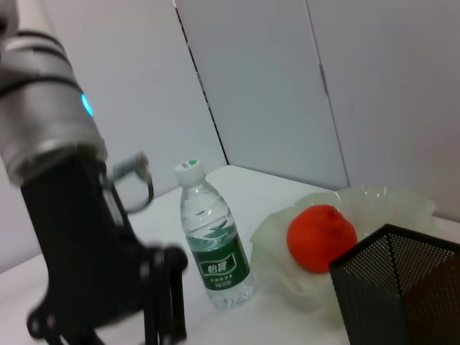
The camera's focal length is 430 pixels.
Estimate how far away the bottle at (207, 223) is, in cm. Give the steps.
Actual size ≈ 17.9 cm
Opposite edges: (185, 162), (238, 304)
Size in pixels = √((238 - 185)² + (304 - 162)²) = 152 px
Depth = focal length · actual size / size in pixels = 430 · 17.9 / 152 = 50.6 cm
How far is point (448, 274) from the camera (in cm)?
31.0
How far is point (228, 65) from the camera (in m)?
0.861
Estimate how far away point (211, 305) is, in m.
0.536
